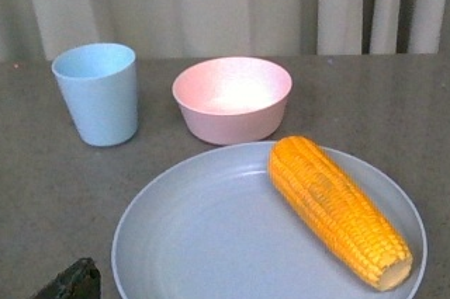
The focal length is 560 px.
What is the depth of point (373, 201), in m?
0.449
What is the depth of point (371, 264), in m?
0.375
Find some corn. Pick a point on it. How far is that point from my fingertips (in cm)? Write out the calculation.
Where the fingertips would meet: at (326, 271), depth ≈ 10.0 cm
Corn: at (325, 195), depth ≈ 41.8 cm
Forward = object depth - fingertip depth = 41.8 - 10.0 = 31.8 cm
Right of the fingertips ≈ 2.4 cm
Down from the fingertips ≈ 1.5 cm
Total distance = sqrt(forward^2 + right^2 + down^2) = sqrt(31.8^2 + 2.4^2 + 1.5^2) = 31.9 cm
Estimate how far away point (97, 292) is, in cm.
10.0
